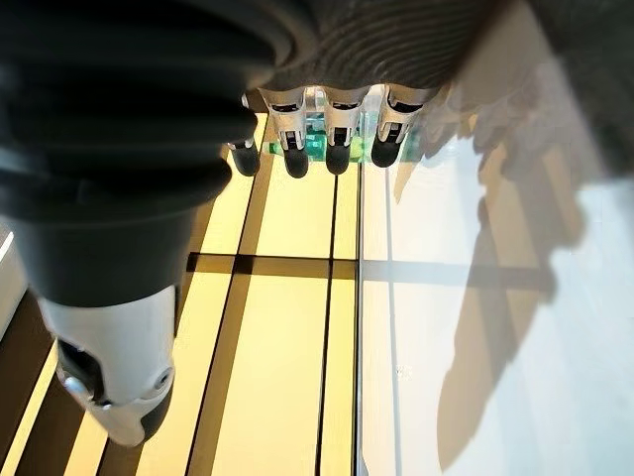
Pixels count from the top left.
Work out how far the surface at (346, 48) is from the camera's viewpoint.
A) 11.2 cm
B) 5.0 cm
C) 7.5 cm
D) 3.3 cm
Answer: C)
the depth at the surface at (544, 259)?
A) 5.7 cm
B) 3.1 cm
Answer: A)
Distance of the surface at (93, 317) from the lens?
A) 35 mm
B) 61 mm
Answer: B)
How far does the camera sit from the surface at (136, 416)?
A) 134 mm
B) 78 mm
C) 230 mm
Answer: B)
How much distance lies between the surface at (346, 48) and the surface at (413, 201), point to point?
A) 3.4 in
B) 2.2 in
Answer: A)
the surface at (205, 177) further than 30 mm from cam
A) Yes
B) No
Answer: A)
